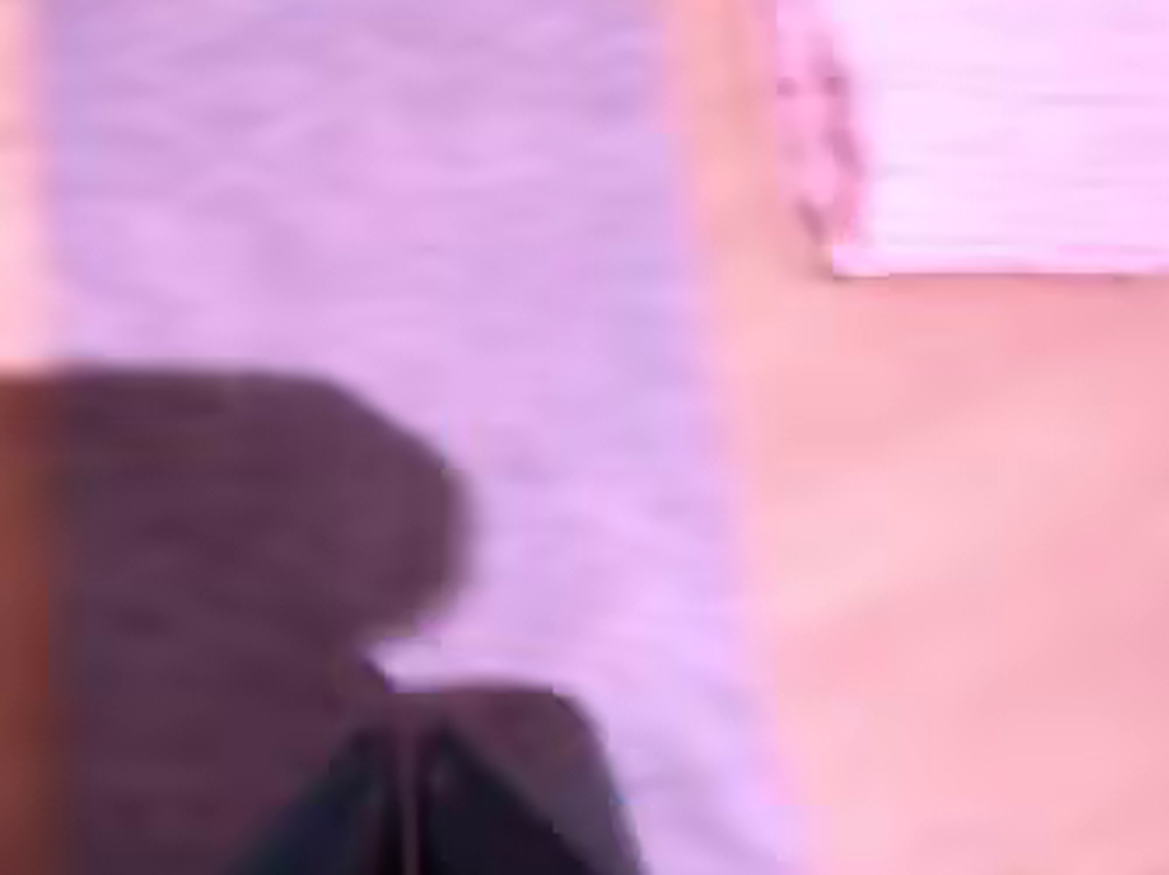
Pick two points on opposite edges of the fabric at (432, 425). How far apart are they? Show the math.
Real size ≈ 7.8 cm
Edge pixels: (81, 456), (708, 402)
Size in the image = √((708 − 81)² + (456 − 402)²) = 629 px
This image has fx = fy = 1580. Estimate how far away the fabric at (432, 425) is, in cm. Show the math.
Depth = focal length × real size ÷ size in the image = 1580 × 7.8 ÷ 629 = 19.6 cm
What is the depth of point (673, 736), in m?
0.18
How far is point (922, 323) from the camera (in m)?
0.20
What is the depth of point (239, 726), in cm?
18.2
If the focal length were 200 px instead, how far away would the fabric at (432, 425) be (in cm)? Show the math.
Depth = focal length × real size ÷ size in the image = 200 × 7.8 ÷ 629 = 2.5 cm
